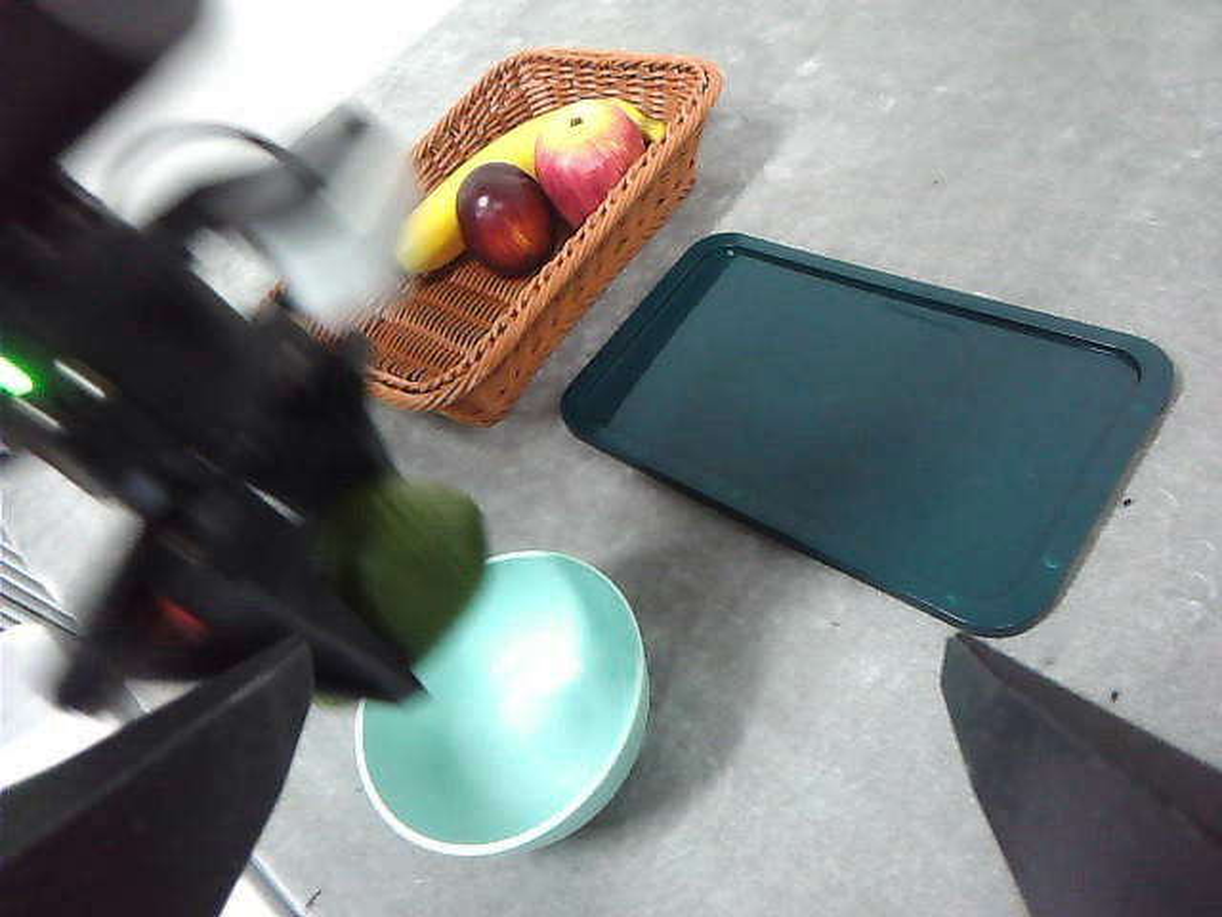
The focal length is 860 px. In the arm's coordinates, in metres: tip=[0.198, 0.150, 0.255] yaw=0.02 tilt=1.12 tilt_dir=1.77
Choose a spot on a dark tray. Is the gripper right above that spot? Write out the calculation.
Dark tray: pixel (879, 430)
Where the gripper would land: below the image
Error right in the image ≈ 0.049 m
Error up in the image ≈ 0.222 m
Image right, in the arm's axes = (cos(yaw), sin(yaw)) = (cos(0.02), sin(0.02)) = (1.000, 0.020)
Image up, in the arm's axes = (-sin(yaw), cos(yaw)) = (-0.020, 1.000)
Move = error right × image right + error up × image up = 0.049 × (1.000, 0.020) + 0.222 × (-0.020, 1.000) = (0.045, 0.223) m
New position = tip + move = (0.198, 0.150) + (0.045, 0.223) = (0.243, 0.373) m
Distance to move = √(0.045² + 0.223²) = 0.227 m
Lined up (within 0.02 m)? 0.227 ≥ 0.02, so no
